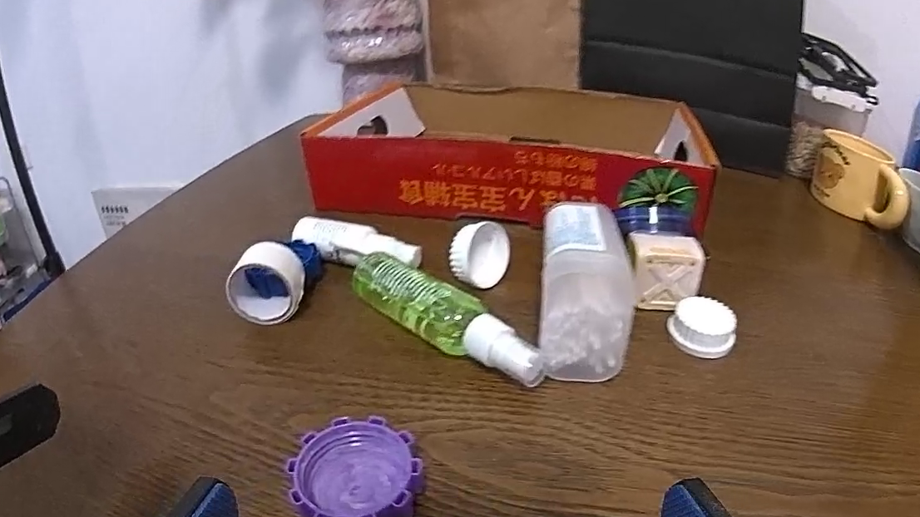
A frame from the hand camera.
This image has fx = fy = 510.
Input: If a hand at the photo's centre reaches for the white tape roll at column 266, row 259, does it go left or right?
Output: left
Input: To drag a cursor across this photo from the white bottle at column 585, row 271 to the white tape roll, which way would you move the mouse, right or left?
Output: left
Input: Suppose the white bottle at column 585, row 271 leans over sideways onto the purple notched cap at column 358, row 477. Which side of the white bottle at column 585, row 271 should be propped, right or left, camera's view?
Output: left
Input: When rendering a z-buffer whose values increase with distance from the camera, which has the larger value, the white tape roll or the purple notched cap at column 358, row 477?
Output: the white tape roll
